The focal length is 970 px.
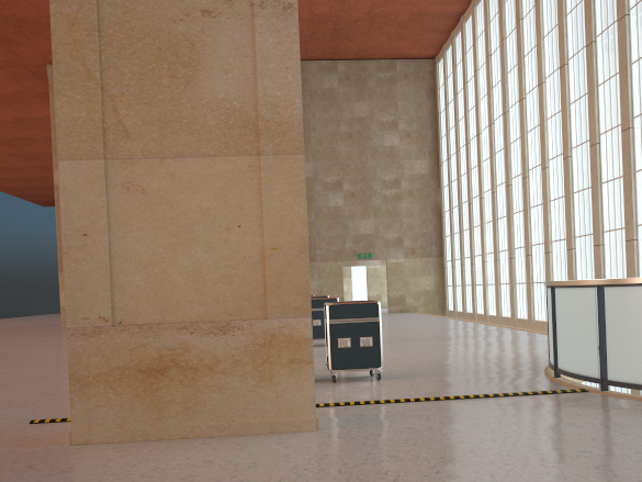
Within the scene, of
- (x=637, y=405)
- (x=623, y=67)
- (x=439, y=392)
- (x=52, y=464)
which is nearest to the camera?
(x=52, y=464)

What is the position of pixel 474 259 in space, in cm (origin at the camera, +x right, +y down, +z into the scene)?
(892, 107, 5597)

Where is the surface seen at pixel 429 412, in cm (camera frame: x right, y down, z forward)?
(153, 241, 1349)

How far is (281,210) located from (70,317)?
2.92 metres

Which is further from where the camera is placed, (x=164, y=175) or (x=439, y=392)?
(x=439, y=392)

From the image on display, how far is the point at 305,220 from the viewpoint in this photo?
40.8 feet

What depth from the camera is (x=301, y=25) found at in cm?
5837

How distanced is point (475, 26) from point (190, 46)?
43.0 m

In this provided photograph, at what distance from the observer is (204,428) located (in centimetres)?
1224

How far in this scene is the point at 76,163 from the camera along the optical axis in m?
12.4

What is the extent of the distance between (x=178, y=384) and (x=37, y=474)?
244 cm

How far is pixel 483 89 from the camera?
52374mm

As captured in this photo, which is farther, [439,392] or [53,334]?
[53,334]

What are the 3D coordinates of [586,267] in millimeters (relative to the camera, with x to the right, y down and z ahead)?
(9738, 948, 35002)

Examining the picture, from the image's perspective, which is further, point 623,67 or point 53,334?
point 53,334

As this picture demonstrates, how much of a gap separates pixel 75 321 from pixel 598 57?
25.5 meters

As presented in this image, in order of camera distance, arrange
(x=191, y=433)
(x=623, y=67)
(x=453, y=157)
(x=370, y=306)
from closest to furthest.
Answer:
(x=191, y=433)
(x=370, y=306)
(x=623, y=67)
(x=453, y=157)

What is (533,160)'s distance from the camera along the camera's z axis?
4222cm

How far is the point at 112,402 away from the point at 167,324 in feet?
3.86

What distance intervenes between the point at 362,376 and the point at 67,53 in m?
9.67

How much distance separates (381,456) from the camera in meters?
10.2

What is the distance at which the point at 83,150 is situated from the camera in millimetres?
12390

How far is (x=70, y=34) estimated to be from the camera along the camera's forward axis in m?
12.5
